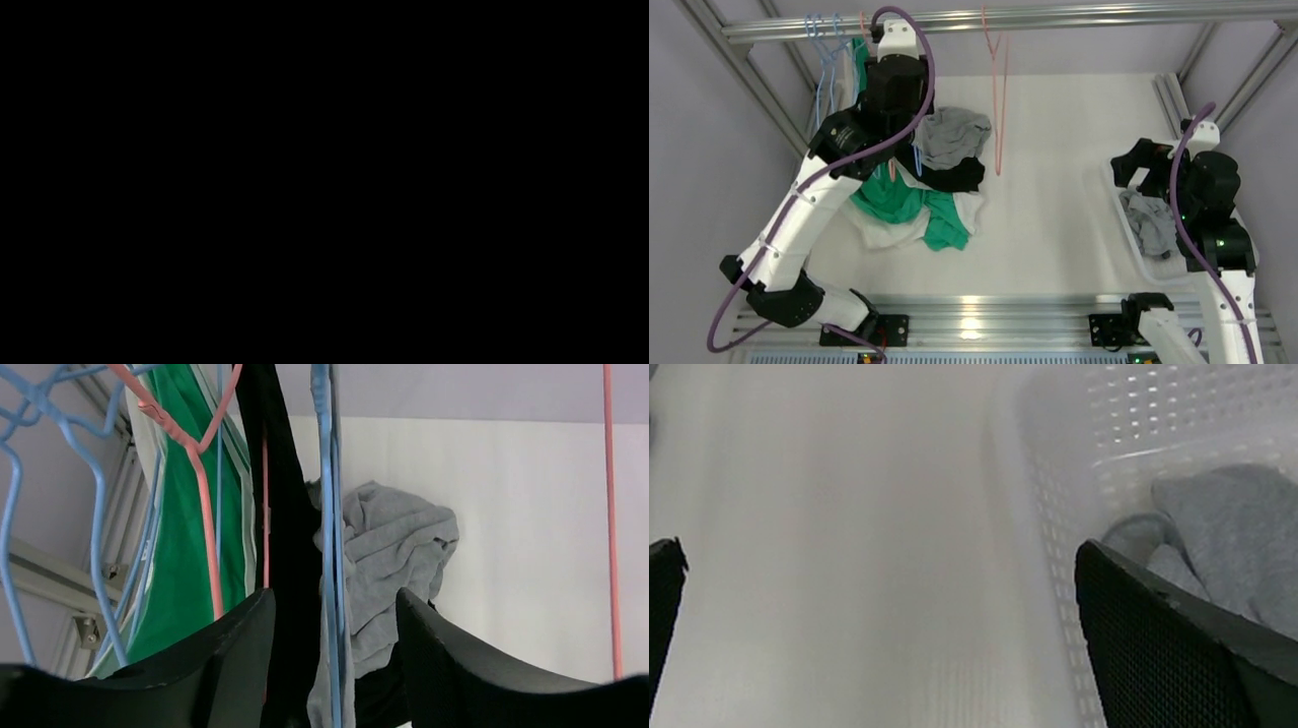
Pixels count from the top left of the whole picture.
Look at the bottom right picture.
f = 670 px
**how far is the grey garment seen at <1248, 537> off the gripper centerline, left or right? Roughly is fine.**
17 centimetres to the right

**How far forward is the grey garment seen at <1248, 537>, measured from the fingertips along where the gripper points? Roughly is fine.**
9 centimetres

